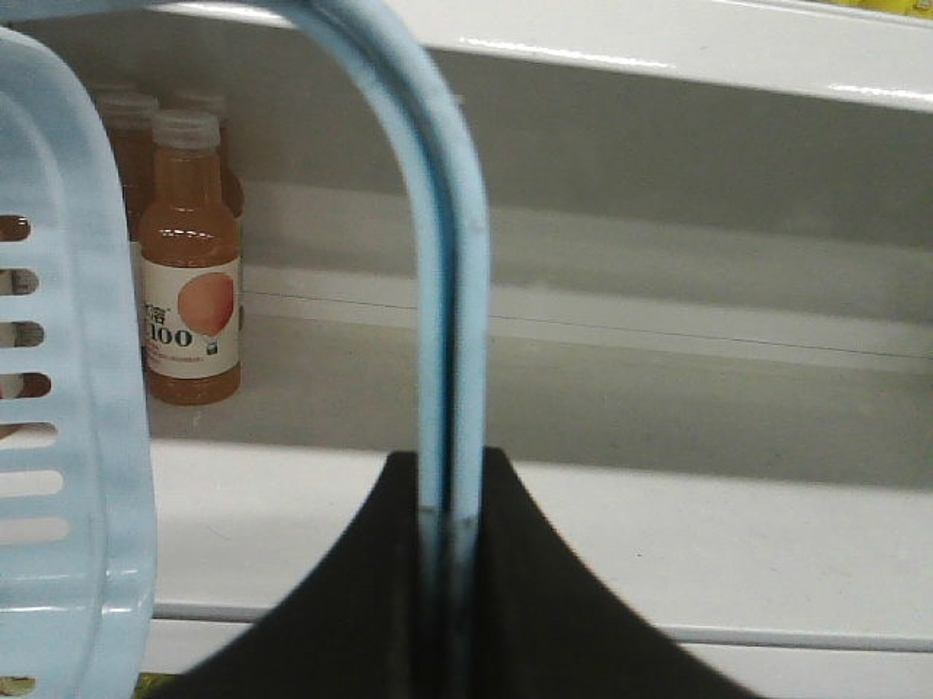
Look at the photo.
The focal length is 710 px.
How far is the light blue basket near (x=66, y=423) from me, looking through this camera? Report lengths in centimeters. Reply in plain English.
Along the camera's viewing axis, the light blue basket near (x=66, y=423) is 21.8 centimeters out.
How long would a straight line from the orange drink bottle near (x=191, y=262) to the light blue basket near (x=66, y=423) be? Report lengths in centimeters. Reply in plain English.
The vector from the orange drink bottle near (x=191, y=262) to the light blue basket near (x=66, y=423) has a length of 24.1 centimeters.
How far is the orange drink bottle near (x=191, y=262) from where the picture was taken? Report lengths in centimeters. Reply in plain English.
From where the picture was taken, the orange drink bottle near (x=191, y=262) is about 44.5 centimeters away.
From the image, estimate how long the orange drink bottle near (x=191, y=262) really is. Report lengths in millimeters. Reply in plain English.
Measured end to end, the orange drink bottle near (x=191, y=262) is approximately 191 millimeters.
